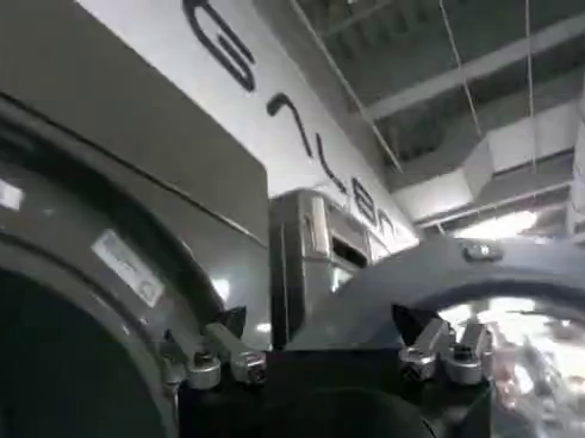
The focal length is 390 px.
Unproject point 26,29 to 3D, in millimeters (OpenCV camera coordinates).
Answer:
(-229, -164, 347)

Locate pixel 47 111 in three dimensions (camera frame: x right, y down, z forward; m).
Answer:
(-0.205, -0.090, 0.335)

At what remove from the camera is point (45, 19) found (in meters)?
0.369

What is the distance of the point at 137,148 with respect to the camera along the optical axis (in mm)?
410

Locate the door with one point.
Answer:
[496, 274]

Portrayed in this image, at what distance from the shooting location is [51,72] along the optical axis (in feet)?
1.161

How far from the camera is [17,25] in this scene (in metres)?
0.341

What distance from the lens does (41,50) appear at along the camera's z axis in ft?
1.153

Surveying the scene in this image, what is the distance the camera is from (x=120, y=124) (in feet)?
1.328

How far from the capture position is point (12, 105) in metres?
0.316

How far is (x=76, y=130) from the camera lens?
353 millimetres
